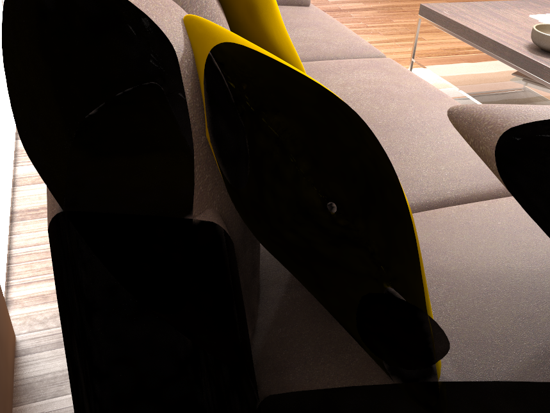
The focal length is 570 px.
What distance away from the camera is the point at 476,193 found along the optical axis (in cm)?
138

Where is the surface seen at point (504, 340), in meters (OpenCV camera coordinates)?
(0.38, 0.22, 0.92)

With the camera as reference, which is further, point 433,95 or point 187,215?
point 433,95

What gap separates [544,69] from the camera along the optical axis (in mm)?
2195

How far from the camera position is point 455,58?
312 cm

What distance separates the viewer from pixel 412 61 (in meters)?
3.08

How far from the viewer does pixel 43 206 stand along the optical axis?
2.22 meters

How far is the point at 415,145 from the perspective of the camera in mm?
1526

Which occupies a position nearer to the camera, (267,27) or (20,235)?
(267,27)

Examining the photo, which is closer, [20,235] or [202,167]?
[202,167]

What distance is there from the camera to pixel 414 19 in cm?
479

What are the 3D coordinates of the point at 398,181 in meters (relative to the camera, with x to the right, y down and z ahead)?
(0.20, -0.04, 0.91)

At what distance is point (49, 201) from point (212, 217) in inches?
10.6

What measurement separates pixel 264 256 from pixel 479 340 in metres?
0.44

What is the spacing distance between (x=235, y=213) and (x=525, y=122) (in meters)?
0.48

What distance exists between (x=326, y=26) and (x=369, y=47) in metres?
0.28

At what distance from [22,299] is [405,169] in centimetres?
123

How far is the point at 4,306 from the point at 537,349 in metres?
1.34

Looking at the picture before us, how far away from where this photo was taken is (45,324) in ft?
5.58

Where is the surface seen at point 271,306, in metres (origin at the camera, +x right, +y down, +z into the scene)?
(-0.01, 0.18, 1.02)

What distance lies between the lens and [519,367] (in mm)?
879

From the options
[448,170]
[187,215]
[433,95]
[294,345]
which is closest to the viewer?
[187,215]

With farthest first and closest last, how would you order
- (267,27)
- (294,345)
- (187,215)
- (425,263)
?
(267,27)
(425,263)
(294,345)
(187,215)
